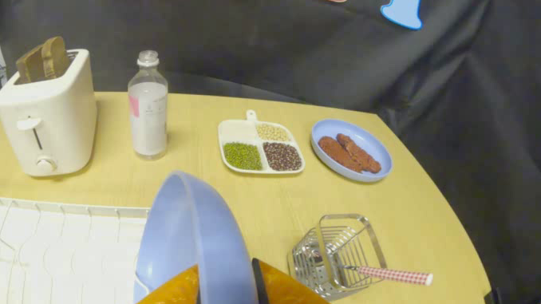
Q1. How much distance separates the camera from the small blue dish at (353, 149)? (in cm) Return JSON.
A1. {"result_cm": 58.3}

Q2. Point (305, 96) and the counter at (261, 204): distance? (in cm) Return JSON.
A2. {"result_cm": 55.6}

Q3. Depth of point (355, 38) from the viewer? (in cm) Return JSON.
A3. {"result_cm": 73.0}

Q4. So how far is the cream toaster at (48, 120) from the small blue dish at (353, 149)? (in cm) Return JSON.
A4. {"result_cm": 59.1}

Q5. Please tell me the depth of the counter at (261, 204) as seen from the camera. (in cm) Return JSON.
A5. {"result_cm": 41.6}

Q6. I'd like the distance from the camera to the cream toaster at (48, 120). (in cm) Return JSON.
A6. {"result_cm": 26.4}

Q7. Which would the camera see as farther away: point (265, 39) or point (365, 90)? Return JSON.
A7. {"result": "point (365, 90)"}

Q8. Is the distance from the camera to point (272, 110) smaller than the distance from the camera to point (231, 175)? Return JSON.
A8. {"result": false}

